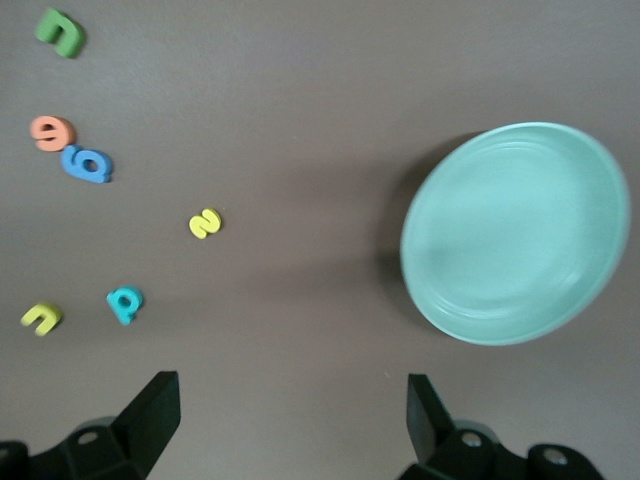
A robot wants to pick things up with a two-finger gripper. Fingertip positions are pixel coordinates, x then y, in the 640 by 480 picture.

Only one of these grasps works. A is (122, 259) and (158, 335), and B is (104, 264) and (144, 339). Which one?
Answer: B

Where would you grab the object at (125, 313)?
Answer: [[107, 311], [152, 292]]

